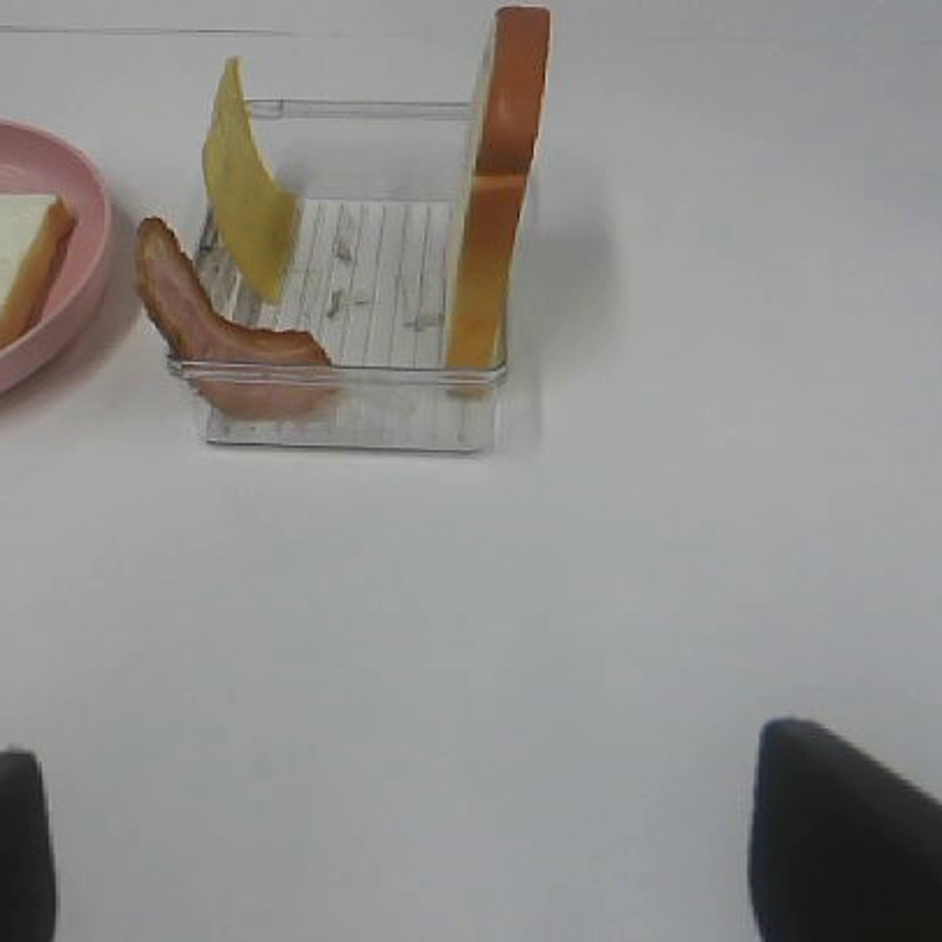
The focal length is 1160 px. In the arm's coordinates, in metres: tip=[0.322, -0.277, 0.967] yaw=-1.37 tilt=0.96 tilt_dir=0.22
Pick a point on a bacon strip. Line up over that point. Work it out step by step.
Bacon strip: pixel (209, 325)
Spot straight below the gripper: below the image
Gap right in the image ≈ -0.068 m
Gap up in the image ≈ 0.274 m
Image right, in the arm's axes = (cos(yaw), sin(yaw)) = (cos(-1.37), sin(-1.37)) = (0.199, -0.980)
Image up, in the arm's axes = (-sin(yaw), cos(yaw)) = (0.980, 0.199)
Move = gap right · image right + gap up · image up = -0.068 · (0.199, -0.980) + 0.274 · (0.980, 0.199) = (0.255, 0.121) m
Target = tip + move = (0.322, -0.277) + (0.255, 0.121) = (0.577, -0.156) m
Distance to move = √(0.255² + 0.121²) = 0.282 m
Already lined up (within 0.02 m)? 0.282 ≥ 0.02, so no
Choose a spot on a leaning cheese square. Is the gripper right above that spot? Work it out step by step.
Leaning cheese square: pixel (249, 198)
Spot straight below the gripper: below the image
Gap right in the image ≈ -0.060 m
Gap up in the image ≈ 0.374 m
Image right, in the arm's axes = (cos(yaw), sin(yaw)) = (cos(-1.37), sin(-1.37)) = (0.199, -0.980)
Image up, in the arm's axes = (-sin(yaw), cos(yaw)) = (0.980, 0.199)
Move = gap right · image right + gap up · image up = -0.060 · (0.199, -0.980) + 0.374 · (0.980, 0.199) = (0.355, 0.133) m
Target = tip + move = (0.322, -0.277) + (0.355, 0.133) = (0.677, -0.144) m
Distance to move = √(0.355² + 0.133²) = 0.379 m
Lined up (within 0.02 m)? 0.379 ≥ 0.02, so no
